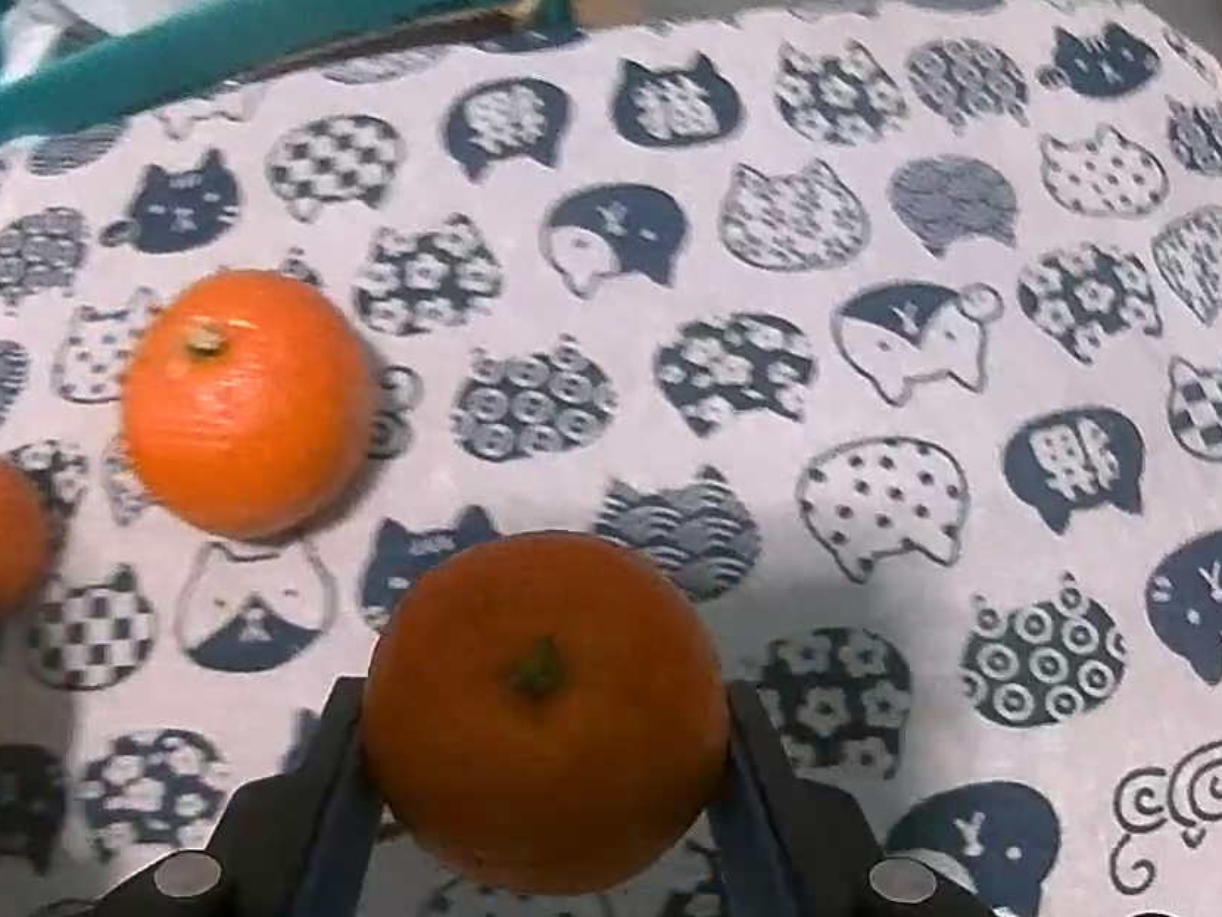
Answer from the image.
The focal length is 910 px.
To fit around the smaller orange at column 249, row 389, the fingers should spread 59 mm.
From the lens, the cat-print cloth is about 219 mm away.
